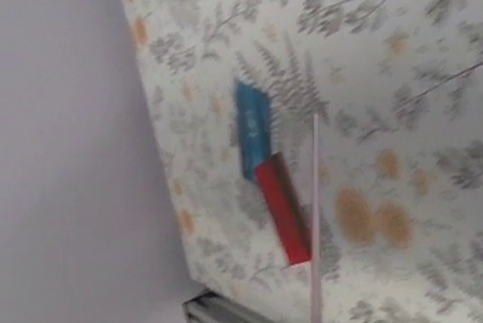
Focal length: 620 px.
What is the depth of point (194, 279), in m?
0.723
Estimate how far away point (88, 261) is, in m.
0.690
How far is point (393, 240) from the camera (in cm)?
38.2
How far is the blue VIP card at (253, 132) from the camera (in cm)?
50.8
